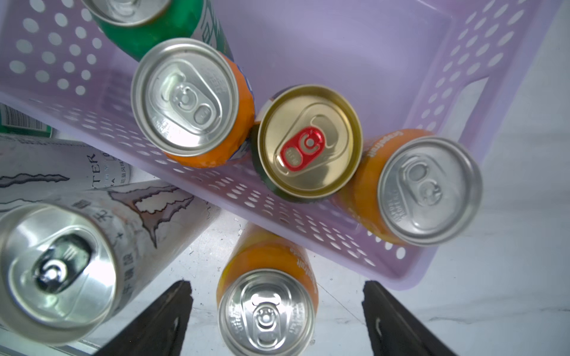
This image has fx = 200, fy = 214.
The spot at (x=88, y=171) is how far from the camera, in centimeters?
about 16.9 centimeters

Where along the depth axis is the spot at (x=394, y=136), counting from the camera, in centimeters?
about 11.1 centimeters

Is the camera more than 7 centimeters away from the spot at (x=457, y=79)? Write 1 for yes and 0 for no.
1

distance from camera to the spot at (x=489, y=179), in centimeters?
about 21.8 centimeters

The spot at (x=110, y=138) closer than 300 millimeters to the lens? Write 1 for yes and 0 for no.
1

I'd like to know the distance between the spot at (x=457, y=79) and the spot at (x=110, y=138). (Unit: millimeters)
about 284 millimeters

